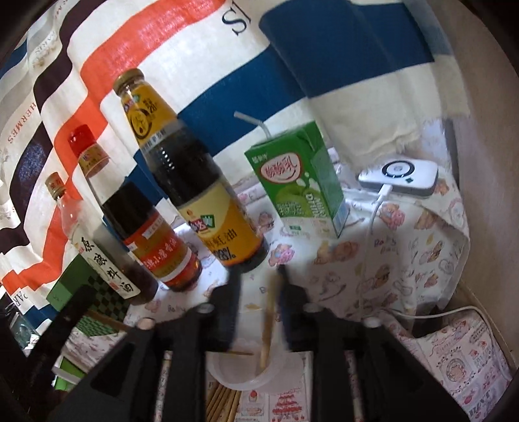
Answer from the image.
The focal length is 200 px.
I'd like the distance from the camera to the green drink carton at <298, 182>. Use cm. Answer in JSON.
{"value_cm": 17.0}
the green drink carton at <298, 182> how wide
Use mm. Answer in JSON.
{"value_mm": 72}
